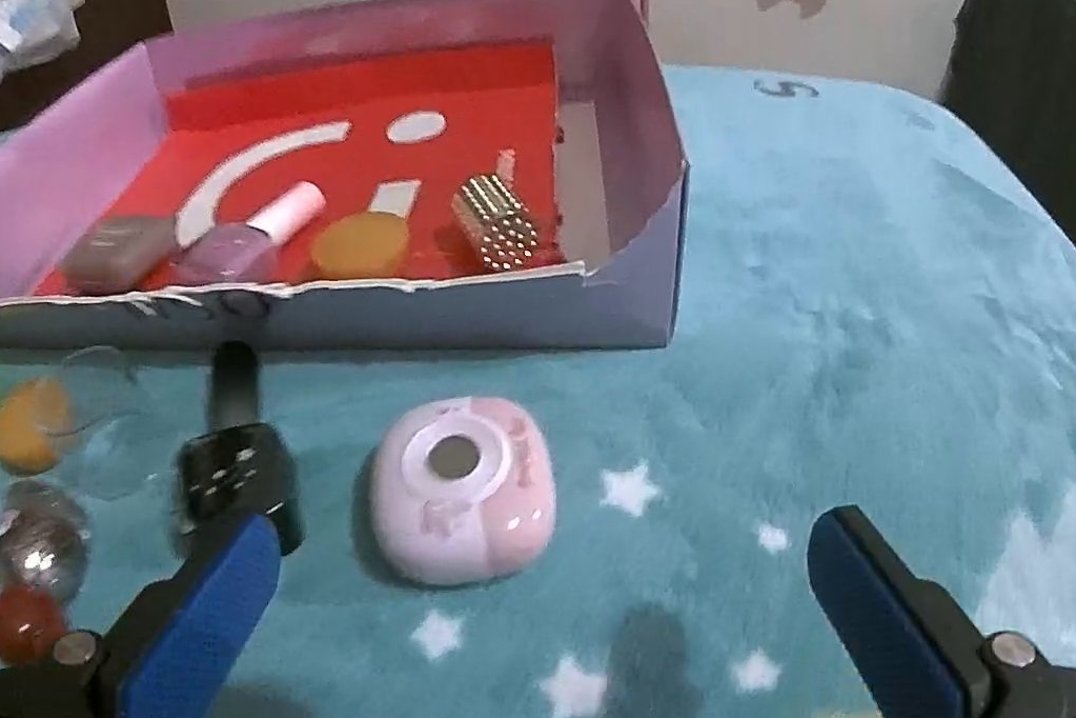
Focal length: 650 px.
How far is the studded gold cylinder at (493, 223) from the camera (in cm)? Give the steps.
Real size ~ 2.4 cm
Opposite edges: (468, 239), (524, 205)
Apparent size = sqrt((524 - 468)**2 + (239 - 205)**2) = 66 px
Depth = focal length * real size / apparent size = 650 * 2.4 / 66 = 23.6 cm
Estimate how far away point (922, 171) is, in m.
0.30
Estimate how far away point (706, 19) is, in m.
1.21
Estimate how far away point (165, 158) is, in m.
0.34
